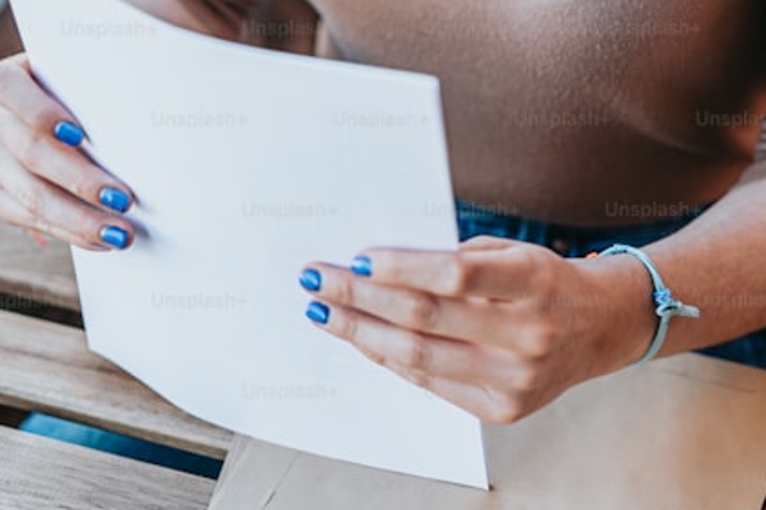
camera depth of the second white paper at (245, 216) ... 1.20 meters
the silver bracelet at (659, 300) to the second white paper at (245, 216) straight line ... 0.21 meters
